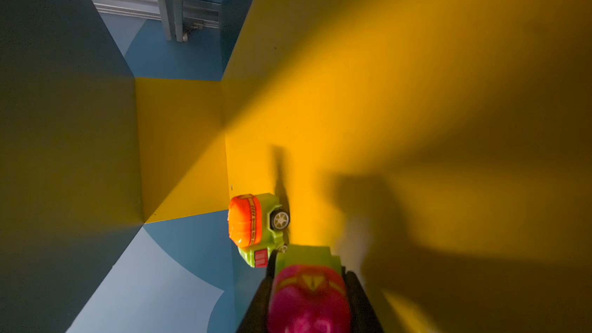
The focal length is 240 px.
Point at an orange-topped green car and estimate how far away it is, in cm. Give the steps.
Location: (259, 219)
Opposite edges: (228, 232), (284, 229)
Size in the image = √((284 − 228)² + (232 − 229)²) = 56 px
True size ≈ 3.6 cm
Depth = focal length × true size ÷ size in the image = 240 × 3.6 ÷ 56 = 15.4 cm
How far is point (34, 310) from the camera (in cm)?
10.1
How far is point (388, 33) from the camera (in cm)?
7.0
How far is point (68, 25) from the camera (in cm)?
14.8
